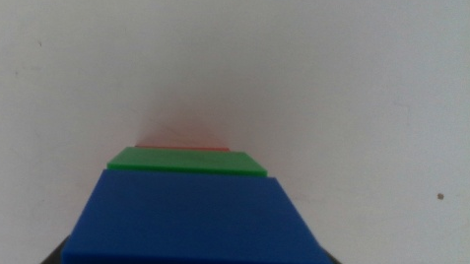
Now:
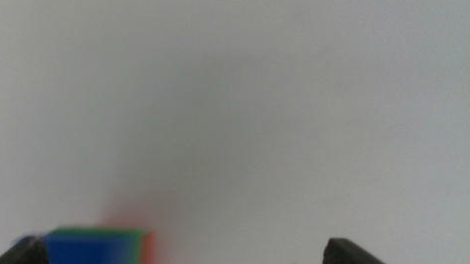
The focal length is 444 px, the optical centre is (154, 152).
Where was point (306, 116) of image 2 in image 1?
out of view
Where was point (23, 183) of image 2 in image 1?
out of view
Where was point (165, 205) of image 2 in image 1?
[232, 105]
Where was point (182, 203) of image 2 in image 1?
[260, 101]
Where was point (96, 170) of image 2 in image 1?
[119, 51]
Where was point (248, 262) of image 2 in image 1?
[360, 188]
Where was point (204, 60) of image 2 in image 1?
out of view
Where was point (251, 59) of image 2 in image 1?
out of view
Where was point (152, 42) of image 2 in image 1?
out of view
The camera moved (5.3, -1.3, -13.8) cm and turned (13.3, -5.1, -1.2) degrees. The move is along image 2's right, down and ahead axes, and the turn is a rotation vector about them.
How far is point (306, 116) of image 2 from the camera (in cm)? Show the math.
In image 1: out of view, so can't triangulate
Estimated depth ≈ 36.6 cm
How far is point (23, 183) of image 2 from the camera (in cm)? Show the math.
In image 1: out of view, so can't triangulate
Estimated depth ≈ 38.1 cm
